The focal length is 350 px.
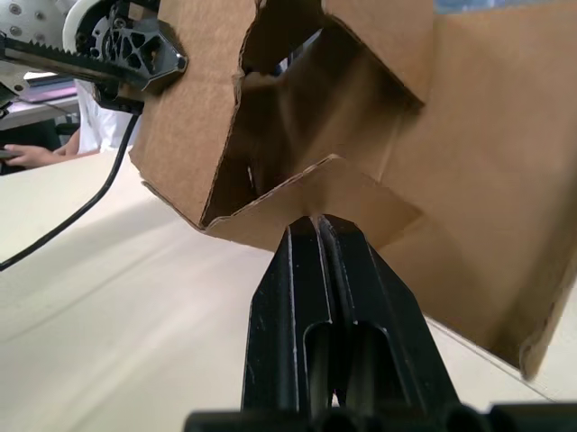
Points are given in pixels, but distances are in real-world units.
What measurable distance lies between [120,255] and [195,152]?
0.305 m

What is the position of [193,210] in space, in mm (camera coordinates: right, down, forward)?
(-28, -1, 102)

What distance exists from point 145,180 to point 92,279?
256mm

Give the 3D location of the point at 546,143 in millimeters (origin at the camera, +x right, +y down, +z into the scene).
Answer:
(70, -19, 93)

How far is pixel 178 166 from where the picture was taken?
0.365 feet

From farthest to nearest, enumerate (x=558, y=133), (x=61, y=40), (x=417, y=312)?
(x=61, y=40)
(x=558, y=133)
(x=417, y=312)

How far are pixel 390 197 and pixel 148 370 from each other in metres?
0.235

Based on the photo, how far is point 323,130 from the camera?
153 mm

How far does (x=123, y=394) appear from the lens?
239mm

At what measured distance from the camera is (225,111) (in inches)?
3.71

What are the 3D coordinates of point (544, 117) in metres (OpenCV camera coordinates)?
(0.070, -0.026, 0.094)

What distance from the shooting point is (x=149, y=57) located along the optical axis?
0.130 metres

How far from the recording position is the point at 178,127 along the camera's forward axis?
115 mm

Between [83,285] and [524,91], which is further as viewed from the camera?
[83,285]

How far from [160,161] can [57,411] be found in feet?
0.705

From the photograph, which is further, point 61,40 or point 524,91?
point 61,40

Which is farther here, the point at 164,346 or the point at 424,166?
the point at 164,346

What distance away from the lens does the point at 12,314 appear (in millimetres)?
302

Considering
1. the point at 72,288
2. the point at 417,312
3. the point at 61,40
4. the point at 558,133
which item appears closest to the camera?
the point at 417,312

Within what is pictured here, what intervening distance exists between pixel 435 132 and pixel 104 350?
0.918 feet

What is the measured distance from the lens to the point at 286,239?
0.078 metres

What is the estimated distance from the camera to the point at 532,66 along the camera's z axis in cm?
9.8
